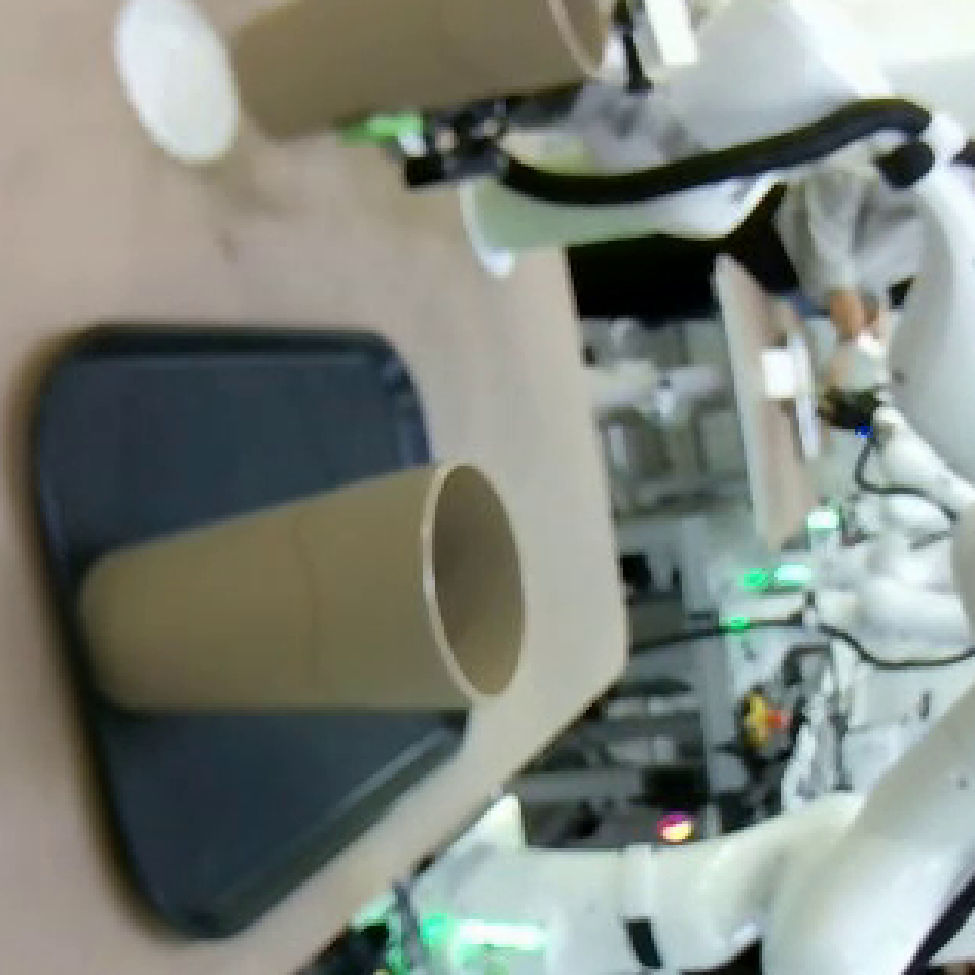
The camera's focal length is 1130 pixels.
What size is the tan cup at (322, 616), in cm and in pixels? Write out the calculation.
Real size ≈ 16.6 cm
Opposite edges: (97, 673), (519, 567)
Size in the image = √((519 − 97)² + (673 − 567)²) = 435 px
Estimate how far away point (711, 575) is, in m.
2.409
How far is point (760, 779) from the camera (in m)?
2.300
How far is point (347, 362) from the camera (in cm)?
63.0
